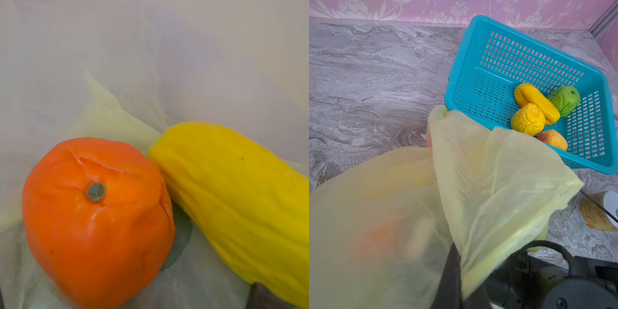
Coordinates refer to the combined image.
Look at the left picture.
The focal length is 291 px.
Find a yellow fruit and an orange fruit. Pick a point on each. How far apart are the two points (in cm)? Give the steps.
Yellow fruit: at (277, 223), depth ~ 12.5 cm
Orange fruit: at (95, 223), depth ~ 12.1 cm
Difference in the image plane ~ 7.8 cm
Depth difference = 12.5 - 12.1 = 0.4 cm
Total distance = sqrt(difference in the image plane**2 + depth difference**2) = sqrt(7.8**2 + 0.4**2) = 7.8 cm
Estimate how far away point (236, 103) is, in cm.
22.7
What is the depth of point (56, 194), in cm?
13.0
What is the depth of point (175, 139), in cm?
16.2
